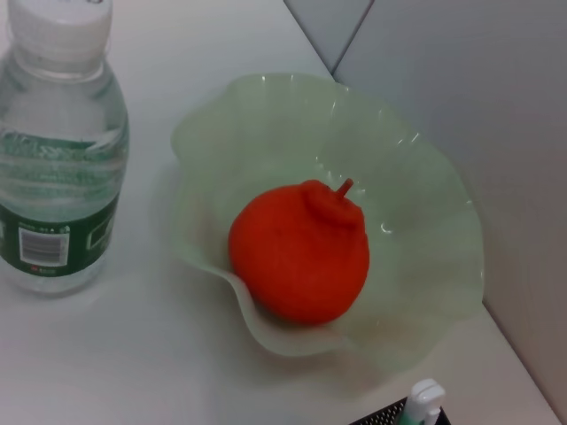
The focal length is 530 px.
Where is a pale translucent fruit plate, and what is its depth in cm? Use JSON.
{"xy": [278, 128], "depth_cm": 39.0}
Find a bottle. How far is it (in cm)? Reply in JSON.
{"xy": [64, 117], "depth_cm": 20.1}
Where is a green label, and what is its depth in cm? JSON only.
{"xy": [42, 248], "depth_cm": 25.1}
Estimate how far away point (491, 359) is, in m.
0.387
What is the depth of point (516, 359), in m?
0.396
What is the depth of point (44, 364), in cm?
27.9
